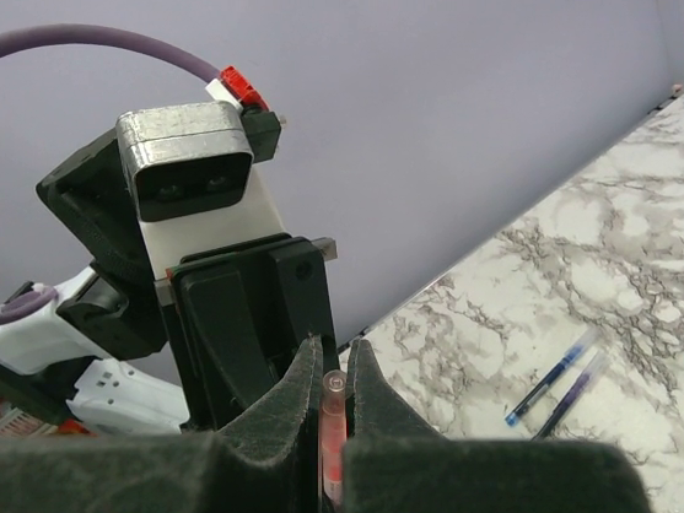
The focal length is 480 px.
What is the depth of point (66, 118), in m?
0.540
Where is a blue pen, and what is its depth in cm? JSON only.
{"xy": [572, 354], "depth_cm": 52.2}
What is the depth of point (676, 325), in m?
0.483
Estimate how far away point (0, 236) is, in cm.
56.6
